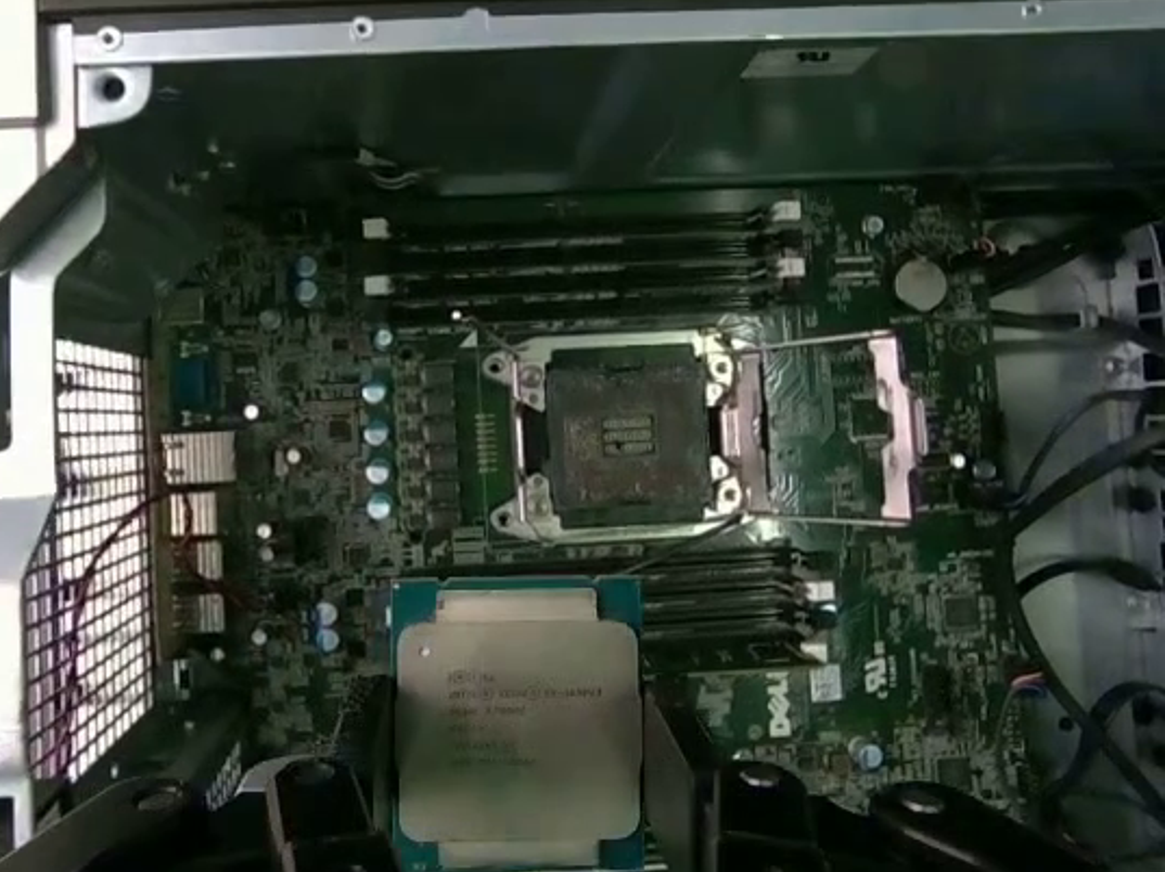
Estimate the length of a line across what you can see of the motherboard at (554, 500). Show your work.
Real span ≈ 29.9 cm
Edges: (171, 506), (998, 494)
Span in pixels = sqrt((998 - 171)^2 + (506 - 494)^2) = 827 px
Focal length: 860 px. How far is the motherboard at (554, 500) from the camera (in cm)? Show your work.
Distance = focal length * real span / span in pixels = 860 * 29.9 / 827 = 31.1 cm
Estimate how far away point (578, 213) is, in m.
0.32
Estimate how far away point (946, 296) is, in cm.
32.6
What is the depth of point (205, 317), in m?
0.32
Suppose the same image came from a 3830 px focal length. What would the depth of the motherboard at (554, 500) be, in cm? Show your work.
Distance = focal length * real span / span in pixels = 3830 * 29.9 / 827 = 138.5 cm
